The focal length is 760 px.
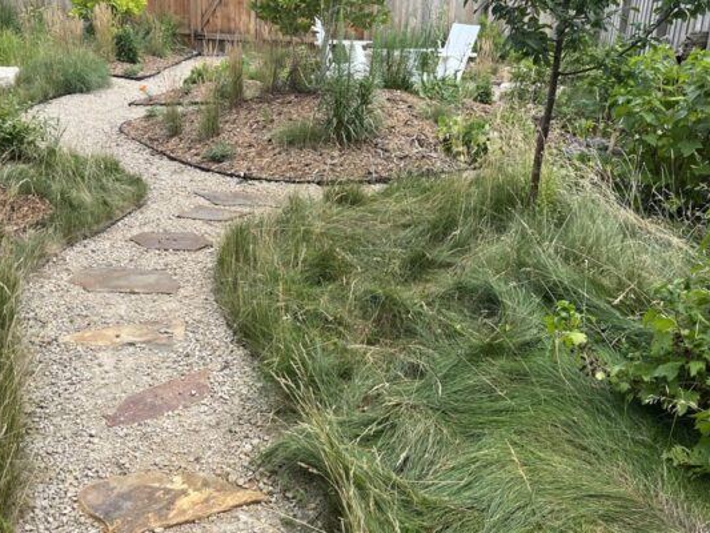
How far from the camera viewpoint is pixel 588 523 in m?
1.83

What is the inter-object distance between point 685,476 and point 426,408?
73 cm

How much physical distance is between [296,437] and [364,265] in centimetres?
129

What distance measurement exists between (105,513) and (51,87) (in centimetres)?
648

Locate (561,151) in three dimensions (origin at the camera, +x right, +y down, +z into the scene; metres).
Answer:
(1.31, -0.73, 4.80)

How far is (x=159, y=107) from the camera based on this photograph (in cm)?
691

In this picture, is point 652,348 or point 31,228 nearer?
point 652,348

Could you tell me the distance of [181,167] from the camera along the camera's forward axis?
17.5ft

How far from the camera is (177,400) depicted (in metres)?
2.49

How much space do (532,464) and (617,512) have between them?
247 millimetres

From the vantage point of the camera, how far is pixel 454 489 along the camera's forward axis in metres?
1.97

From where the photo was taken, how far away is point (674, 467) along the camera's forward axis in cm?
203

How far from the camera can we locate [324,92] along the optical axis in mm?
5646

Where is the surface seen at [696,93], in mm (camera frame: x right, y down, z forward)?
(1688, -854, 3764)

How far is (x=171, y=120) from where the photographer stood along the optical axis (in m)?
5.96

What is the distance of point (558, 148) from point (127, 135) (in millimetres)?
3414

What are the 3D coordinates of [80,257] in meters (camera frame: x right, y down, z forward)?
(-1.33, -0.04, 3.64)

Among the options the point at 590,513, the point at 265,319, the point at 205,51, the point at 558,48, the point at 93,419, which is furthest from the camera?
the point at 205,51

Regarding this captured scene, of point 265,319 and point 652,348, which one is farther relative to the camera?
point 265,319

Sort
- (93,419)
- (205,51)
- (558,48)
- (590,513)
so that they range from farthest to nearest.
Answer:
(205,51) > (558,48) > (93,419) > (590,513)

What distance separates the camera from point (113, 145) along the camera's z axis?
5.78m

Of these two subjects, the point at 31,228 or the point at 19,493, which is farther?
the point at 31,228

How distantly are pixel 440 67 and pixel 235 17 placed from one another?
500 centimetres
